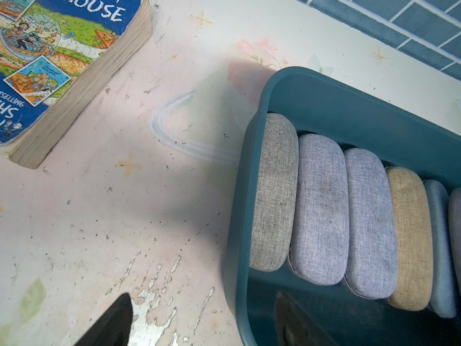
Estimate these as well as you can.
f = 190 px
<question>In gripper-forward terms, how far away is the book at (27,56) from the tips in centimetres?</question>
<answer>Looks like 14.0 centimeters.</answer>
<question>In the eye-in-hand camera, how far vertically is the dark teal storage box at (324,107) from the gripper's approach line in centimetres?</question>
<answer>5.9 centimeters up in the tool frame.</answer>
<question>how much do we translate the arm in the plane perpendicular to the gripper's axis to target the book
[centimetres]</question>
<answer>Translate 15.8 centimeters left and 10.3 centimeters up.</answer>
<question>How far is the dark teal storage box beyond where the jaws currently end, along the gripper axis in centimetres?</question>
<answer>That'd be 16.9 centimeters.</answer>
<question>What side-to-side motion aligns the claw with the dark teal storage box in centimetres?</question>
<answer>About 13.6 centimeters right, I think.</answer>
